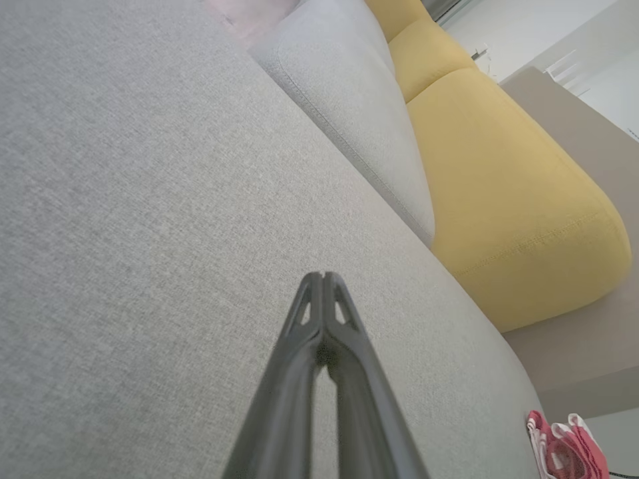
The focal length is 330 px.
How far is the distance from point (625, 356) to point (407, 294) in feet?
2.284

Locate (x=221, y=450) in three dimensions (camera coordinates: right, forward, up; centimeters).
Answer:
(-4.5, 14.4, -9.7)

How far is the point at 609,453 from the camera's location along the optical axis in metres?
0.756

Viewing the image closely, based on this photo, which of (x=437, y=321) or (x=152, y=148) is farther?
(x=437, y=321)

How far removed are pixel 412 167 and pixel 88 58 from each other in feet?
2.288

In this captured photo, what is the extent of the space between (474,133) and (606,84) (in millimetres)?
1096

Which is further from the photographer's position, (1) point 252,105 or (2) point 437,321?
(2) point 437,321

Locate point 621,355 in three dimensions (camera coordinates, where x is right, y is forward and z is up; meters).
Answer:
(0.670, 0.680, -0.257)

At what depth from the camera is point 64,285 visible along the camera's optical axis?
5.07 inches

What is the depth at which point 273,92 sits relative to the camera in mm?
374

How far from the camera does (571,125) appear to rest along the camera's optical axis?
1.193m

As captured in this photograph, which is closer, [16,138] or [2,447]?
[2,447]

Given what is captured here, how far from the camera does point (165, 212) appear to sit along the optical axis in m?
0.176

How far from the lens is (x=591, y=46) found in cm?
151.7

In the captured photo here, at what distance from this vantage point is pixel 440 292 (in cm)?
42.8

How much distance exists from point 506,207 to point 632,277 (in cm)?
36.9

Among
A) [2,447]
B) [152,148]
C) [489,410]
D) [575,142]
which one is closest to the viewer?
[2,447]

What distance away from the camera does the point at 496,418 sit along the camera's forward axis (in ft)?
1.216

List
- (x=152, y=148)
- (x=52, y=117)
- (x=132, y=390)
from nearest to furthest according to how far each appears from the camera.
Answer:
(x=132, y=390), (x=52, y=117), (x=152, y=148)

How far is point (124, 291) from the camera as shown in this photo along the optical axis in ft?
0.472

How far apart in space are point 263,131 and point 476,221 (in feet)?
2.150

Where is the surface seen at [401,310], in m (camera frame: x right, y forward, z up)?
(0.081, 0.316, -0.070)
